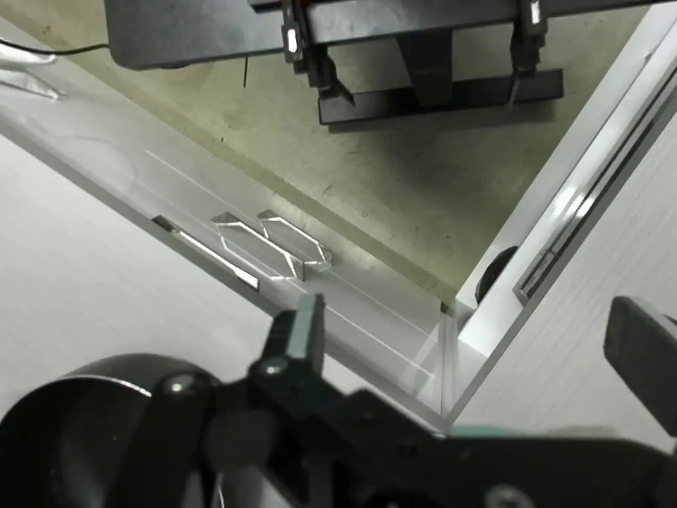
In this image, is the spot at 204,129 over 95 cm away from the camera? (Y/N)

Y

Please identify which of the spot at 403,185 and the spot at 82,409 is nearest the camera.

the spot at 82,409

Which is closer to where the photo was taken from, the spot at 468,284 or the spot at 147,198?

the spot at 147,198

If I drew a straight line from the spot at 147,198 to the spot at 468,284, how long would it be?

83.6 cm

